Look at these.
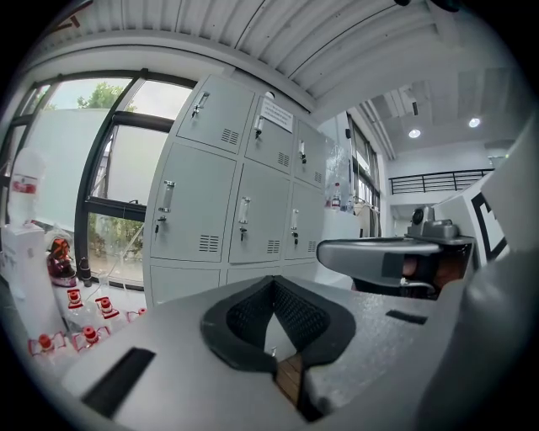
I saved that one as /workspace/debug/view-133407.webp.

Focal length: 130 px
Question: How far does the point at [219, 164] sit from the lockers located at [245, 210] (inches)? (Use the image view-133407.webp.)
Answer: approximately 8.5 in

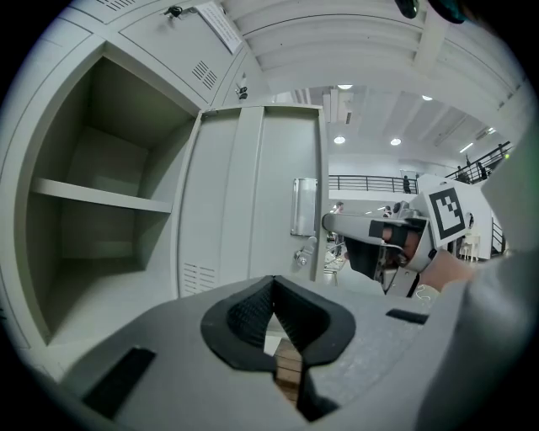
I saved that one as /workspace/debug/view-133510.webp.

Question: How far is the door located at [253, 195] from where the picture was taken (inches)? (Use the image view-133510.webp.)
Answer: approximately 7.3 in

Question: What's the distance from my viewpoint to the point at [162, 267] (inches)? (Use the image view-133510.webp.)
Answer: approximately 9.5 in

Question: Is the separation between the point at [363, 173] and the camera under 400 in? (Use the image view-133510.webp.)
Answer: yes

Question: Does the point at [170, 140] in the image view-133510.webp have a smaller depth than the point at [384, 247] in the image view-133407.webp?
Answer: no

